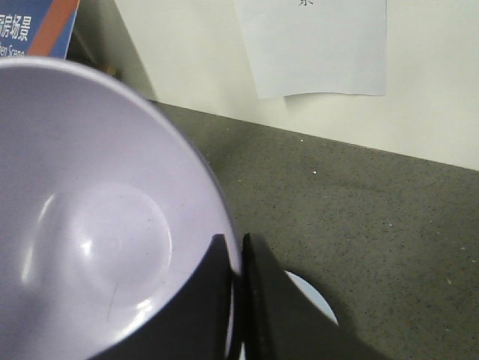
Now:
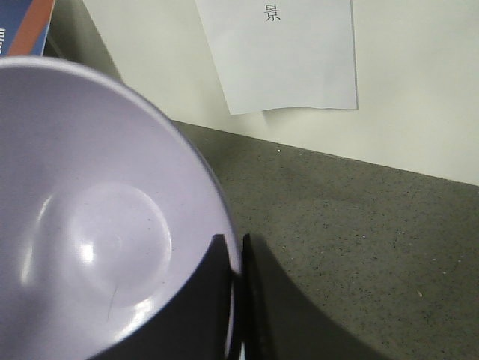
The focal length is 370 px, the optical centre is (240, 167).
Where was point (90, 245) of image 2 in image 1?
moved
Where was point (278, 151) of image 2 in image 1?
[301, 140]
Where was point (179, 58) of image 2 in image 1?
[203, 46]
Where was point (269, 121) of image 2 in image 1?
[292, 111]
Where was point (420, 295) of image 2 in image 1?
[449, 282]
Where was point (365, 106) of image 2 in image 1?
[394, 94]
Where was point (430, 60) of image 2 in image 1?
[465, 47]
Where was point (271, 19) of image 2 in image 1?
[304, 4]
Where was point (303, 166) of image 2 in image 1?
[327, 155]
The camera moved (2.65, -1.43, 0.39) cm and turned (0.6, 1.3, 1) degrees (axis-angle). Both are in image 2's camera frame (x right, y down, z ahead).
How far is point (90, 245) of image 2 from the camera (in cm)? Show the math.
Same point in image 1: it moved, so can't triangulate
Estimated depth ≈ 16.3 cm
